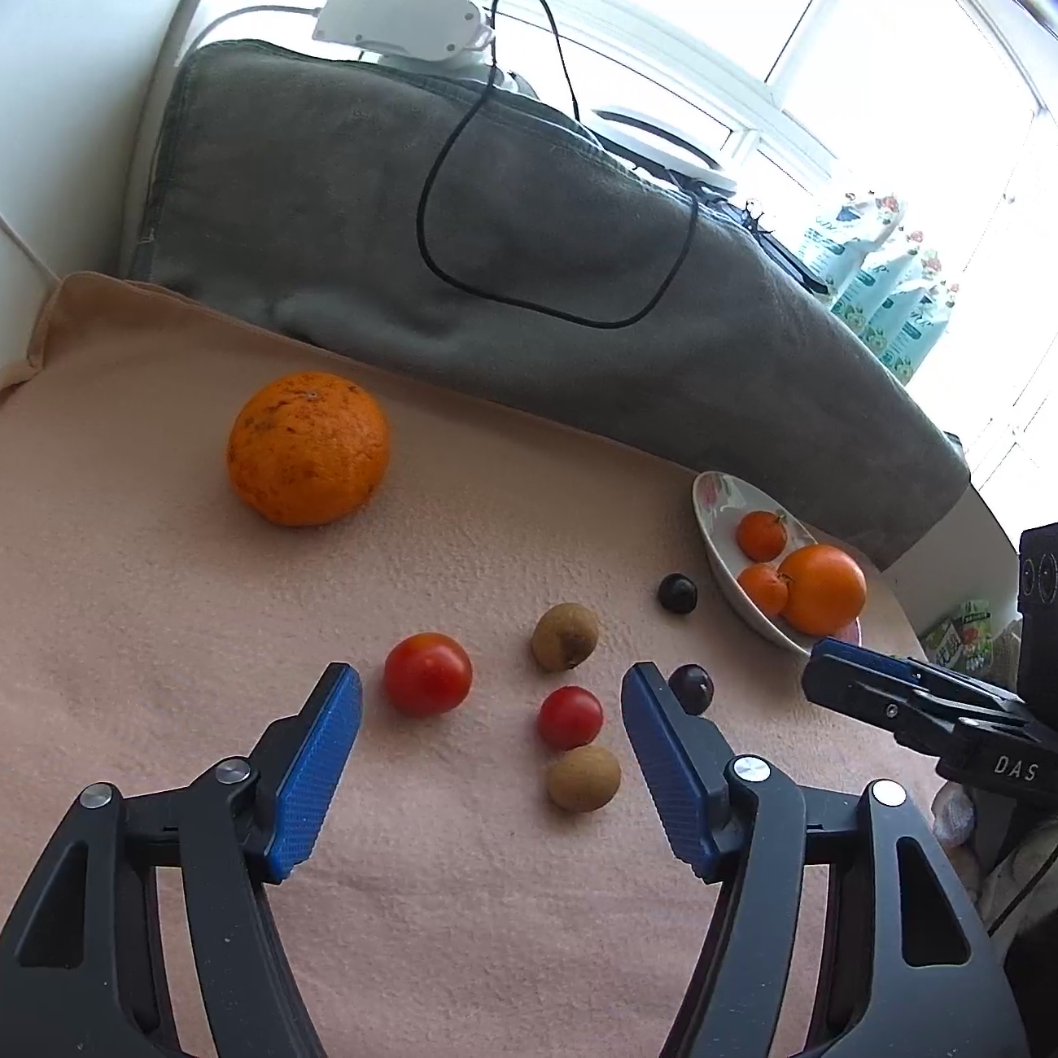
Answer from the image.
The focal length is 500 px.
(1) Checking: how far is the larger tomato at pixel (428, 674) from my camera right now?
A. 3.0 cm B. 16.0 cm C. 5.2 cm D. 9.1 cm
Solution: B
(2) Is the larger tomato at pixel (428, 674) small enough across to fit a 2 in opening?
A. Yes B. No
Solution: A
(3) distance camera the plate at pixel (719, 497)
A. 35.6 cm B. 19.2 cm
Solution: A
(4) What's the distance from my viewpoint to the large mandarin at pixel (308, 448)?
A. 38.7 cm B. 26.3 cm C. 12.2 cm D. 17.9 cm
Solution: D
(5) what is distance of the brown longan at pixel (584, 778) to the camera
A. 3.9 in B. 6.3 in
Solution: B
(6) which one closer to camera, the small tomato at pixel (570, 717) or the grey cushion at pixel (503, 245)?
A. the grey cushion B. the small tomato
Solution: B
